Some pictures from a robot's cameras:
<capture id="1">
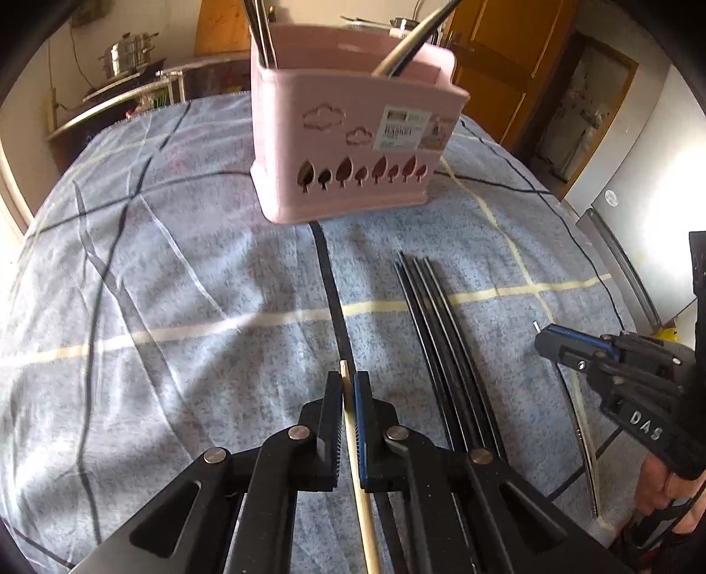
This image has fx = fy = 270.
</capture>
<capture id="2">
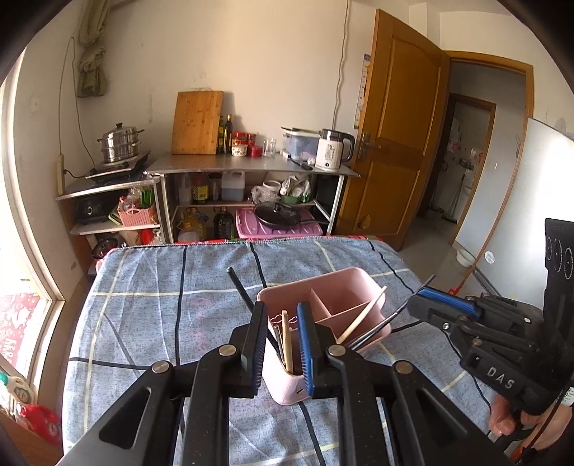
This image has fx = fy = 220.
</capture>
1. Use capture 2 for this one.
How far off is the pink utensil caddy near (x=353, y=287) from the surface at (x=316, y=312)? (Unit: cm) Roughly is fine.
7
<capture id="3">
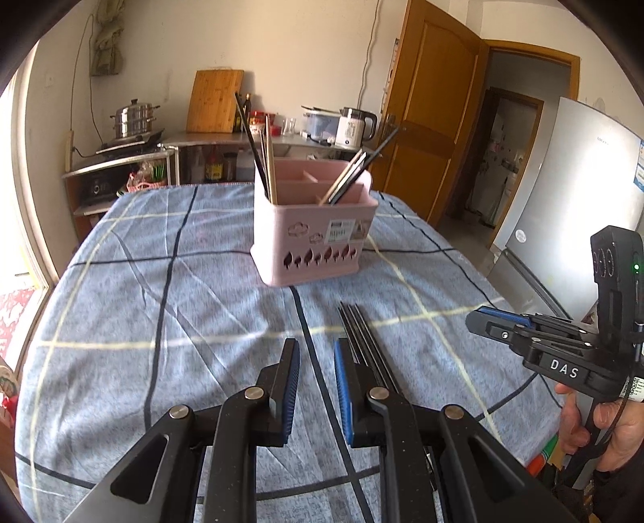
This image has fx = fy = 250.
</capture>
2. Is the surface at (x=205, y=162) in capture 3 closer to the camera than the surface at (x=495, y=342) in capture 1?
no
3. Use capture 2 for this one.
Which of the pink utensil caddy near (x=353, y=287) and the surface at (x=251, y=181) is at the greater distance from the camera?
surface at (x=251, y=181)
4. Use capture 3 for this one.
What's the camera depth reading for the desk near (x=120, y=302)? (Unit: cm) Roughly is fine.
23
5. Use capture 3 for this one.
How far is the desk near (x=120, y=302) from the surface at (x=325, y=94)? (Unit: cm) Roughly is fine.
170
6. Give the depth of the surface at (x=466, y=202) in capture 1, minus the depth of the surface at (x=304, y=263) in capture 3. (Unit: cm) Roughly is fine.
-8
